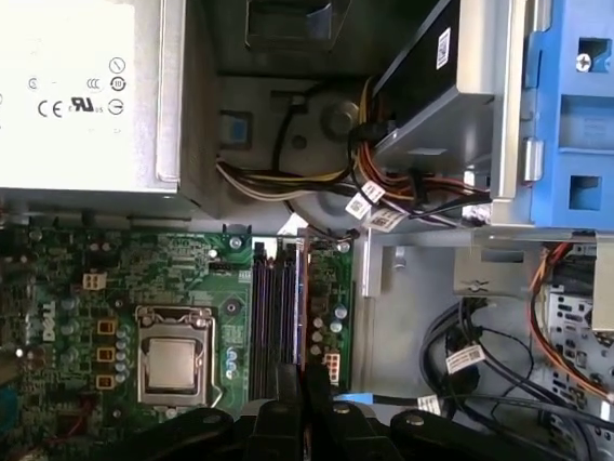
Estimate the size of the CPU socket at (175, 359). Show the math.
Actual span: about 6.7 cm
Edge pixels: (175, 307), (175, 406)
Apparent span = 406 - 307 = 99 px
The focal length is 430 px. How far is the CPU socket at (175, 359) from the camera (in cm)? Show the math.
Depth = focal length * actual span / apparent span = 430 * 6.7 / 99 = 29.1 cm
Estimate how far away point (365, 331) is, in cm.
30.7
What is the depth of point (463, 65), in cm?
14.4
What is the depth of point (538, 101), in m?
0.141
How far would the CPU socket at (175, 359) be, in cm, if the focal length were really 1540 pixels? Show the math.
Depth = focal length * actual span / apparent span = 1540 * 6.7 / 99 = 104.2 cm
